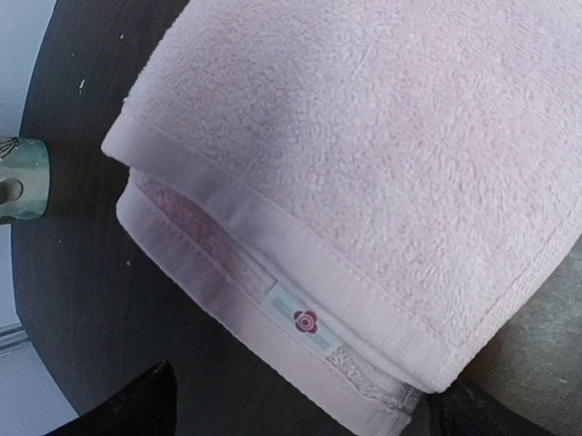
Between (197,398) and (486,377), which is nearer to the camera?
(486,377)

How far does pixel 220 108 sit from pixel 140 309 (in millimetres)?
127

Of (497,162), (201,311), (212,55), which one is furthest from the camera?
(201,311)

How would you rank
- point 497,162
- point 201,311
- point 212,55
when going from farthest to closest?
point 201,311 > point 212,55 > point 497,162

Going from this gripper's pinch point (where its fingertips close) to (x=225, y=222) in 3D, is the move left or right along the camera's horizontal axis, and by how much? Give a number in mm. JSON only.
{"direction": "left", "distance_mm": 26}

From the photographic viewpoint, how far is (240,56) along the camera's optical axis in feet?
0.290

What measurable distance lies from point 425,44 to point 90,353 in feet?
0.966

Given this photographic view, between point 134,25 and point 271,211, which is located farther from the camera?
point 134,25

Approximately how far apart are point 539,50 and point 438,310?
80 millimetres

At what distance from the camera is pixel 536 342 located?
0.078 metres

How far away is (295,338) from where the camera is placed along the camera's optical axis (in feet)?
0.325

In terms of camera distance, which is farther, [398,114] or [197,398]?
[197,398]

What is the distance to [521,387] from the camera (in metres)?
0.081

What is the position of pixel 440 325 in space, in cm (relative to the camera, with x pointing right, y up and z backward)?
(3.8, -2.7, -7.4)

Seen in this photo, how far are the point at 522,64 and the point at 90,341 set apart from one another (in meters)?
0.301

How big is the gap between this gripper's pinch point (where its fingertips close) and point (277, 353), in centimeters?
1.5

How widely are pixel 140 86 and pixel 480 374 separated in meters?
0.161

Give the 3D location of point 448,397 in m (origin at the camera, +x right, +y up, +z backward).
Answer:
(0.046, -0.052, -0.077)

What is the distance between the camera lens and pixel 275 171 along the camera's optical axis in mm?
92

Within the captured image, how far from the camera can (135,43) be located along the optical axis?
0.142 metres

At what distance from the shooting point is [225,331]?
13.1 cm

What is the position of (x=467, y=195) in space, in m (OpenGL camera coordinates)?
(0.043, 0.008, -0.070)

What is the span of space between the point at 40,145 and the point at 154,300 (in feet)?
0.638

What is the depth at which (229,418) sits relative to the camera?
139 millimetres

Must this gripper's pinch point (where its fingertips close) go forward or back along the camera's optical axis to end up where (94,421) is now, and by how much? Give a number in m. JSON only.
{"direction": "back", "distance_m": 0.040}

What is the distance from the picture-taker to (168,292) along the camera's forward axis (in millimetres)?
145

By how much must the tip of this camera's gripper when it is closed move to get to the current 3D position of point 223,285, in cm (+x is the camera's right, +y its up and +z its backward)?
(-2.8, 3.2, -1.3)
